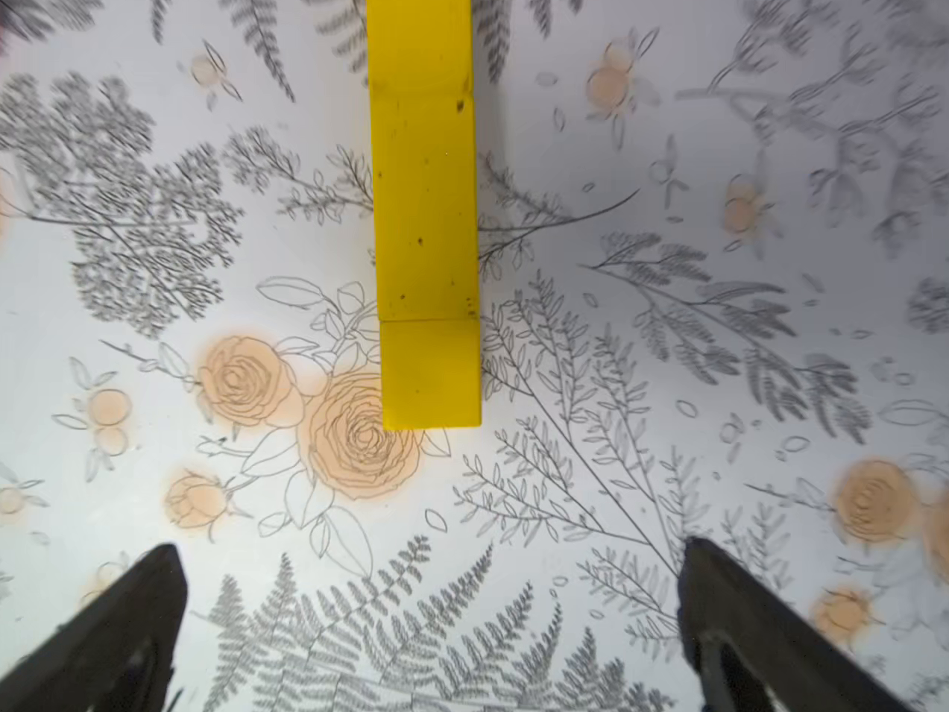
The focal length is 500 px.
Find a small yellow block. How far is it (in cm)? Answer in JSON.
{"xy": [428, 350], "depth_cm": 14.7}
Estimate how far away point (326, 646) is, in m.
0.166
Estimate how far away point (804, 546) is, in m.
0.172
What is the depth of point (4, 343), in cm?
15.6
